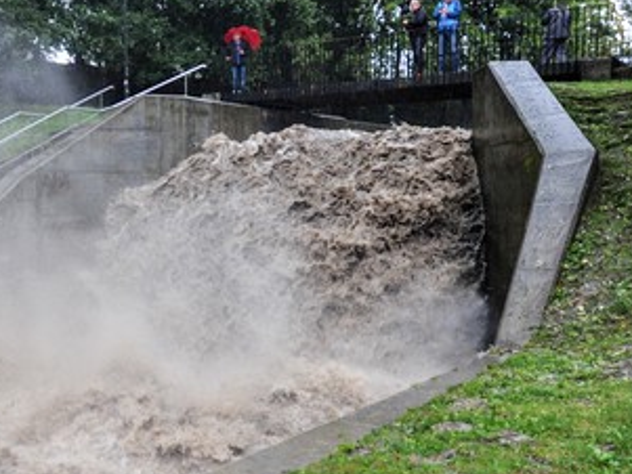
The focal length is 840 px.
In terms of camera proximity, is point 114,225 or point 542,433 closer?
point 542,433

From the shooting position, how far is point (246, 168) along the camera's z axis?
13.7 m

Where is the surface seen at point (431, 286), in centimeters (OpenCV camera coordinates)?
(136, 63, 1118)

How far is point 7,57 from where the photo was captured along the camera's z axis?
22846mm

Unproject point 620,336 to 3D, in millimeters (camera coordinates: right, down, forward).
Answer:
(2529, 877, 8065)

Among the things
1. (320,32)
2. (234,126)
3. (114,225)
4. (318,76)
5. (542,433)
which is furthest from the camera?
(320,32)

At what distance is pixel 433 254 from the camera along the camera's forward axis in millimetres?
11614

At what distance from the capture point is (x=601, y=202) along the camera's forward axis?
10.5 meters

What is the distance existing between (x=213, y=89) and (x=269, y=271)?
16677 mm

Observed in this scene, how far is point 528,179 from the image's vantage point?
10.6 meters

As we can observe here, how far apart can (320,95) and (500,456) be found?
1571cm

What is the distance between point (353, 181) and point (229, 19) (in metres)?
15.5

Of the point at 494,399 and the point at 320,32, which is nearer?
the point at 494,399

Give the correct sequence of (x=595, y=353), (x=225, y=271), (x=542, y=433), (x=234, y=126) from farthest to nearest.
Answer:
(x=234, y=126)
(x=225, y=271)
(x=595, y=353)
(x=542, y=433)

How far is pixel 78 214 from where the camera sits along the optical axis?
1515 cm

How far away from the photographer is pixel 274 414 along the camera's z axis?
336 inches

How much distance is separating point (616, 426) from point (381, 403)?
1857 mm

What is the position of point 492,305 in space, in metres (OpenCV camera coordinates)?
(2.01, 0.83, 10.84)

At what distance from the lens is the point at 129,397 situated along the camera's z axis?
9.07 meters

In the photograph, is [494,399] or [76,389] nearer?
[494,399]

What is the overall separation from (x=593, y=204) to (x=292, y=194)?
4.11 m

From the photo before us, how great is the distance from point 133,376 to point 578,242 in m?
5.22

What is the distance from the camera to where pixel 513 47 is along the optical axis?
66.7 feet
